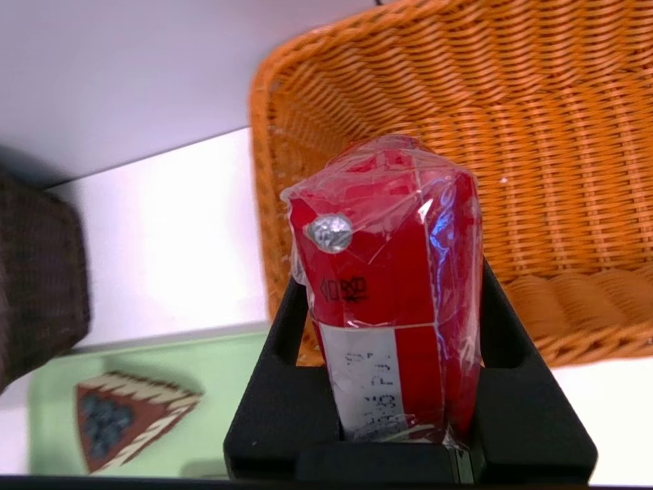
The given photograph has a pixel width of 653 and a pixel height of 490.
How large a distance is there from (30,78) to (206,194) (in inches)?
5.69

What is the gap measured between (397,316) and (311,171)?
9.04 inches

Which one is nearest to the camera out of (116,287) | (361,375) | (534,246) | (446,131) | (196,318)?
(361,375)

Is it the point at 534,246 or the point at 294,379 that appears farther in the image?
the point at 534,246

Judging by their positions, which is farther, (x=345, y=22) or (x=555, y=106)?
(x=555, y=106)

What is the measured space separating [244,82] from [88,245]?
0.767 ft

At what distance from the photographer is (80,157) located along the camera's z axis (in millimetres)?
393

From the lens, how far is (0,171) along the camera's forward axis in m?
0.340

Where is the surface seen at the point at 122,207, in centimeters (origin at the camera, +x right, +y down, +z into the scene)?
(-18.8, -3.4, 41.5)

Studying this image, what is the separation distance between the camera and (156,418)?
1.047 ft

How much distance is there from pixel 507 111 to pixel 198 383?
30.7cm

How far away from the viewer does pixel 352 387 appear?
2.75 inches

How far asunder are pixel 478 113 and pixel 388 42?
8.0 centimetres

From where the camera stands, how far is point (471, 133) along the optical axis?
28.9cm

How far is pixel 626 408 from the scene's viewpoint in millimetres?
251

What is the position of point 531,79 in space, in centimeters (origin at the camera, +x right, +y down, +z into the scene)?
(12.9, -10.4, 27.1)

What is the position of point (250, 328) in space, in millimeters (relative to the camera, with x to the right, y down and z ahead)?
(-59, 65, 347)

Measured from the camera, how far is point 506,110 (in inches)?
11.17

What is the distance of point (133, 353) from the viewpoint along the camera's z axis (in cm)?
38.5

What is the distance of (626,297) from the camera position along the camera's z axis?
0.209 m

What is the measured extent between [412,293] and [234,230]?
1.049ft

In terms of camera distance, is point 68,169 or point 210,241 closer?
point 210,241

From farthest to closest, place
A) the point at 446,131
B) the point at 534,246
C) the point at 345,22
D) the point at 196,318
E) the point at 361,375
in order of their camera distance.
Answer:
the point at 196,318
the point at 446,131
the point at 534,246
the point at 345,22
the point at 361,375
